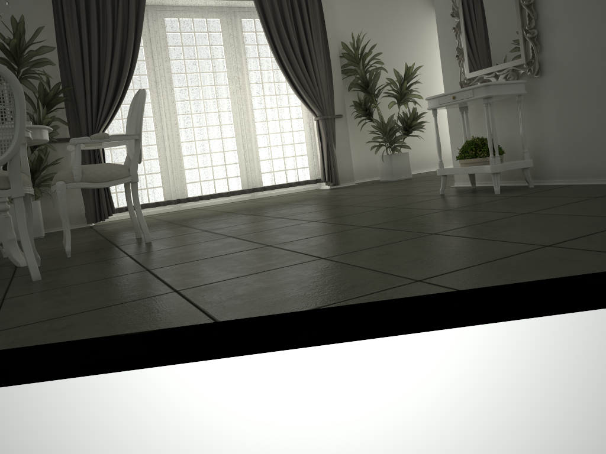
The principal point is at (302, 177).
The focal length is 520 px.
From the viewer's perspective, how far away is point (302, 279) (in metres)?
1.83

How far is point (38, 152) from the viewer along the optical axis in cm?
525

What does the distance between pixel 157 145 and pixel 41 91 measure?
4.31ft

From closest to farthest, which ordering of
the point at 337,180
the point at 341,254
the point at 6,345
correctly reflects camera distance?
the point at 6,345 < the point at 341,254 < the point at 337,180

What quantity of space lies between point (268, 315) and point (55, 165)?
458cm

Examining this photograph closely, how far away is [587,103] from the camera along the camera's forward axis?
142 inches

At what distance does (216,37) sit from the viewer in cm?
634

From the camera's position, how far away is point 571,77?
3695mm

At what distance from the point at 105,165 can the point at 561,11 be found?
10.9 ft

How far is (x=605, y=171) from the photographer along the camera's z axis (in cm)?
356

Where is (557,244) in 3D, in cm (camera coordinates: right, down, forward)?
(91, 24, 188)

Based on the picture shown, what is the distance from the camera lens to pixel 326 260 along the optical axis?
211 cm

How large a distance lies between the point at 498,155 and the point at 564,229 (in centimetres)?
170

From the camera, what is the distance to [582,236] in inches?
77.4

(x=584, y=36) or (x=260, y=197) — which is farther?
(x=260, y=197)

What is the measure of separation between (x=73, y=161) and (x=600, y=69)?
12.1 feet

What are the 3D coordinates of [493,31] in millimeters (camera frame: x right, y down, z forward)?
(1521, -1174, 4177)

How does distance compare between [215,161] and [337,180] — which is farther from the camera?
[337,180]

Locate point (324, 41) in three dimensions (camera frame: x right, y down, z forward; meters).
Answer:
(0.28, -1.80, 6.86)

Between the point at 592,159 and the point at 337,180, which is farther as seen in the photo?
the point at 337,180

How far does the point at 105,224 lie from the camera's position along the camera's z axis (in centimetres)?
557

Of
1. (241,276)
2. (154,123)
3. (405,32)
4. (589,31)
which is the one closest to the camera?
(241,276)

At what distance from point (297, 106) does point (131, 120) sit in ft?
10.4
